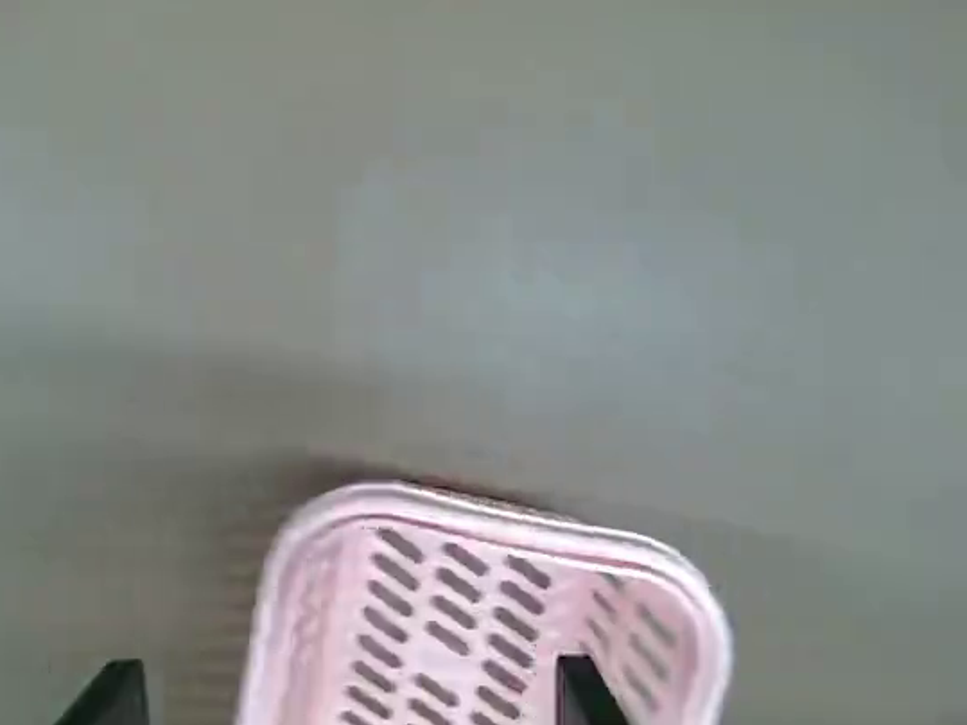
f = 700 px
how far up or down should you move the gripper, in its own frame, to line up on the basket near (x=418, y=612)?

104 mm down.

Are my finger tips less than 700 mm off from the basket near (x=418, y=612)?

Yes.

